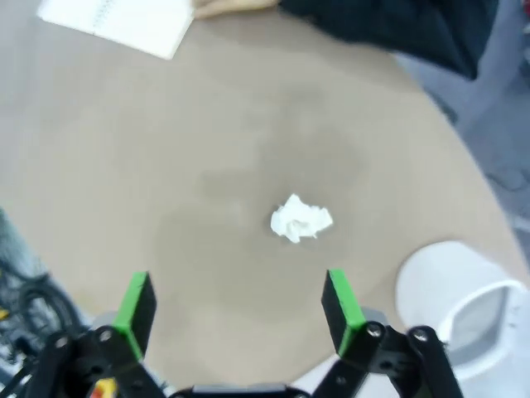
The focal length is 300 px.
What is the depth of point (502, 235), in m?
0.361
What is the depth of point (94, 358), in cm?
8.1
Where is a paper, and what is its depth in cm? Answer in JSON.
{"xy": [296, 220], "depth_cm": 35.4}
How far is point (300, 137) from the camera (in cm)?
34.9
